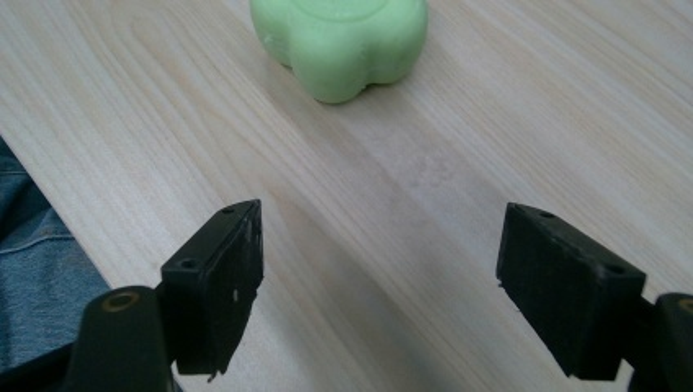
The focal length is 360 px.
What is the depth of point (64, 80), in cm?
14.9
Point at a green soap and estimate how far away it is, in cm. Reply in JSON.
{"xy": [347, 43], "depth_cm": 11.7}
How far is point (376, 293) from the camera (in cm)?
13.1
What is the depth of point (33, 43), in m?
0.154
